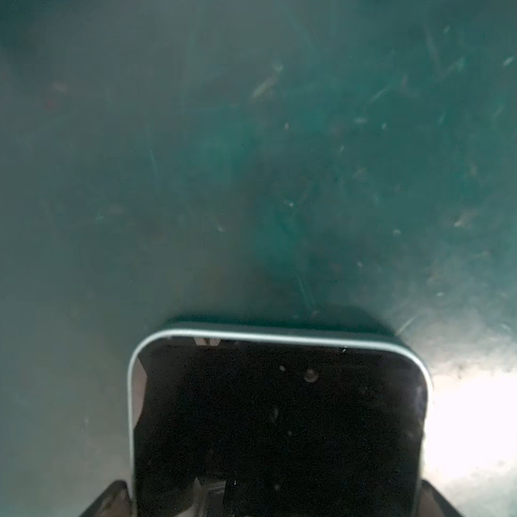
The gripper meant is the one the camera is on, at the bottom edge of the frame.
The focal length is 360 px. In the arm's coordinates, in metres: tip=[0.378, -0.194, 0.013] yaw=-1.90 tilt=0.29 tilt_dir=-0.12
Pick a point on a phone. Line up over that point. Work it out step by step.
Phone: at (276, 425)
Going straight down, the gripper lands at: (263, 507)
Gap right in the image: about 0.003 m
Gap up in the image: about 0.022 m
Image right, in the arm's axes = (cos(yaw), sin(yaw)) = (cos(-1.90), sin(-1.90)) = (-0.323, -0.946)
Image up, in the arm's axes = (-sin(yaw), cos(yaw)) = (0.946, -0.323)
Move = gap right * image right + gap up * image up = 0.003 * (-0.323, -0.946) + 0.022 * (0.946, -0.323) = (0.020, -0.010) m
New position = tip + move = (0.378, -0.194) + (0.020, -0.010) = (0.398, -0.204) m
Length of the move = sqrt(0.020^2 + (-0.010)^2) = 0.022 m
Lined up before moving (within 0.02 m)? 0.022 >= 0.02, so no
